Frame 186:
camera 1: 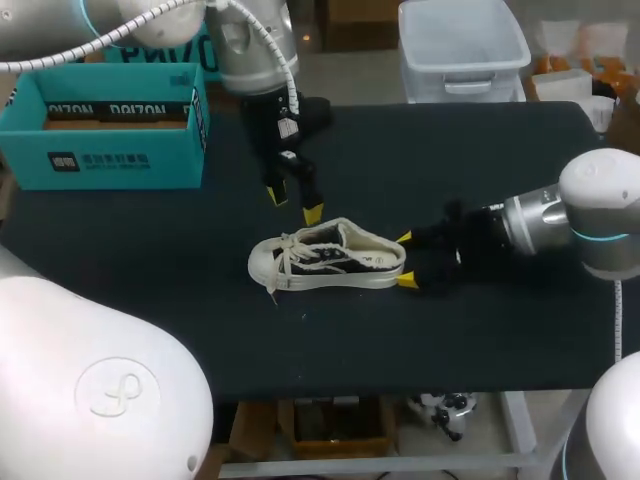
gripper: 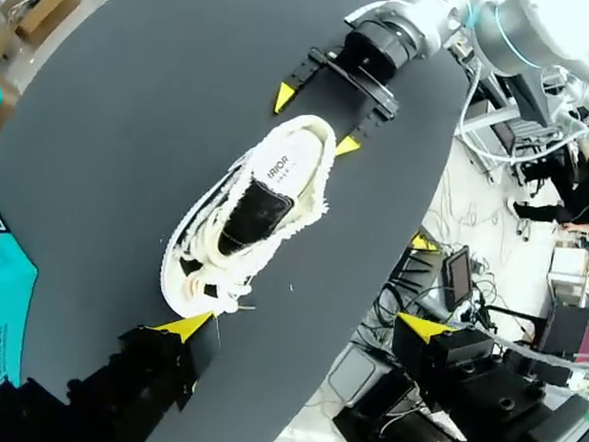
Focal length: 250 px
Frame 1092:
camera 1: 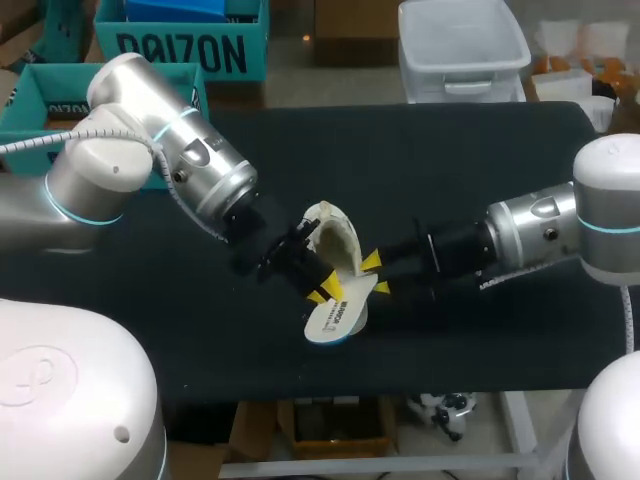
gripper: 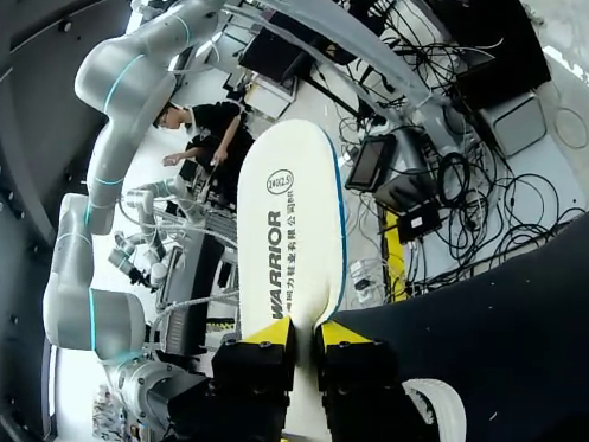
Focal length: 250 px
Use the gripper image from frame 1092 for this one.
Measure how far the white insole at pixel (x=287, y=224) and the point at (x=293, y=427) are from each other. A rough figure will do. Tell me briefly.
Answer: They're about 11 cm apart.
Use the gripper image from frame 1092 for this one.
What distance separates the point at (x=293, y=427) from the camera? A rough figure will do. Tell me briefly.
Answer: Roughly 10 cm from the viewpoint.
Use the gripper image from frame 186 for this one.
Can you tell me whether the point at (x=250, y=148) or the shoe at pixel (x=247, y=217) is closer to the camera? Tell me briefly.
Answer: The shoe at pixel (x=247, y=217) is closest.
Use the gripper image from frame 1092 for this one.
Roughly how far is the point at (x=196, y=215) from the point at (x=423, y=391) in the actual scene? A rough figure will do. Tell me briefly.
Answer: It's about 184 cm.
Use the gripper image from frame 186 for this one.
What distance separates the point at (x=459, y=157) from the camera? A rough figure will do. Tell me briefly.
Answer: About 142 cm from the camera.
